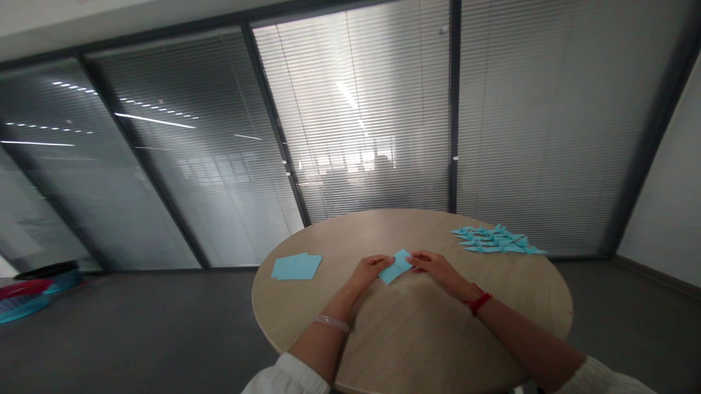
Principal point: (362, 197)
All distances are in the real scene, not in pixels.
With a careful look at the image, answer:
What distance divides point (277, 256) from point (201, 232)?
1722mm

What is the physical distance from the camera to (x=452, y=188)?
1171 millimetres

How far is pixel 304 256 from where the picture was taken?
1.925ft

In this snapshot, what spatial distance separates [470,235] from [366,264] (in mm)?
419

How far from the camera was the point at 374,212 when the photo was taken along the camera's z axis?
40.86 inches

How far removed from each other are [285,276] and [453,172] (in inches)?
45.86

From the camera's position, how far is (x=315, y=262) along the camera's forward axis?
1.791 feet

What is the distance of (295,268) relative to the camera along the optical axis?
1.705 ft

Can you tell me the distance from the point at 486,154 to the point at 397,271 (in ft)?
3.963

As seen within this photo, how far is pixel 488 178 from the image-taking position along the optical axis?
3.887ft

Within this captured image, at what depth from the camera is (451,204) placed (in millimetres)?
1238

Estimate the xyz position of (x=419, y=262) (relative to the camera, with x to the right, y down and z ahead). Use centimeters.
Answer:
(12.5, 18.8, 38.4)

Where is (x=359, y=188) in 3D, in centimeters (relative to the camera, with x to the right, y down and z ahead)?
(-4.2, -17.5, 239.7)

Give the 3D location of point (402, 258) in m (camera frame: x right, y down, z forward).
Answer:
(0.092, 0.191, 0.412)

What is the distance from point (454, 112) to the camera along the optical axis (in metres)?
1.003

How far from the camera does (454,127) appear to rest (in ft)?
3.409
